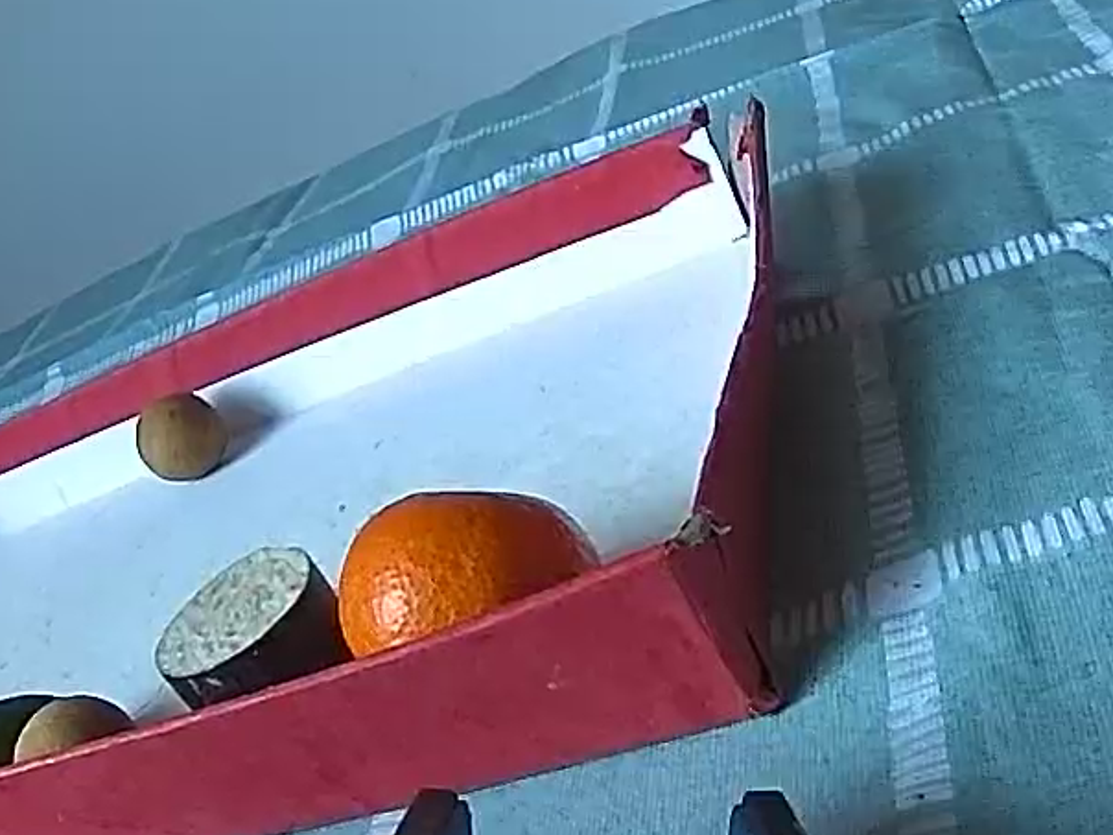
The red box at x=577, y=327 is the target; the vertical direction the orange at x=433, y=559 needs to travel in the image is up.
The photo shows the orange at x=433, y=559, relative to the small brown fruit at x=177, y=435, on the right.
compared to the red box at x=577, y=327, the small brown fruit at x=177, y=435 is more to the left in this shot.
